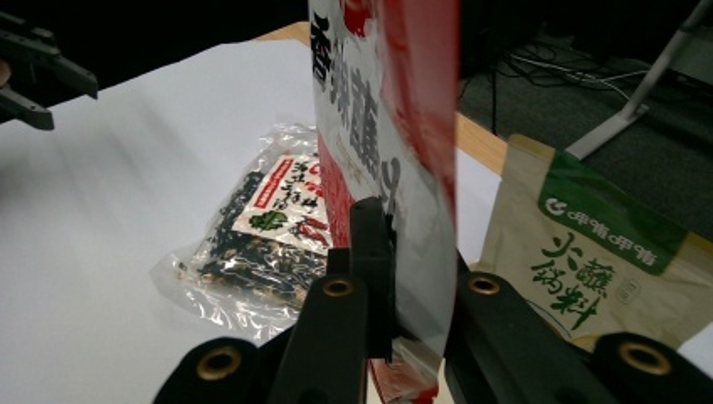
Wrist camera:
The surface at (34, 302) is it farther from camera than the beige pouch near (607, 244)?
Yes
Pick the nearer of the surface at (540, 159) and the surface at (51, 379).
The closer one is the surface at (540, 159).
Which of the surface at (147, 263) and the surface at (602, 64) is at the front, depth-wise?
That would be the surface at (147, 263).
